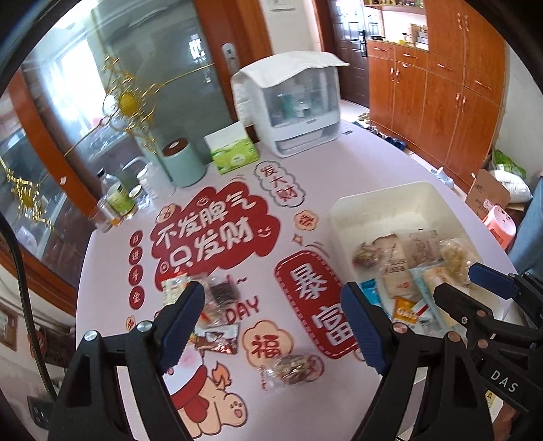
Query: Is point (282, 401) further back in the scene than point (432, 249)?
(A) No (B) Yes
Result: A
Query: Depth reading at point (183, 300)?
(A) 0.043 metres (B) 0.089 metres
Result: B
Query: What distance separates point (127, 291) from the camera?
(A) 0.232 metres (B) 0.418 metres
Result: B
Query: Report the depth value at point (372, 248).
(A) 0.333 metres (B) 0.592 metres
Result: A
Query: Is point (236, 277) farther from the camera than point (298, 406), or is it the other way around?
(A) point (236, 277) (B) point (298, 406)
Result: A
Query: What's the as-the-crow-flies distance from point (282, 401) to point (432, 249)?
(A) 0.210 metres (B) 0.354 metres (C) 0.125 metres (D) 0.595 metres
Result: B
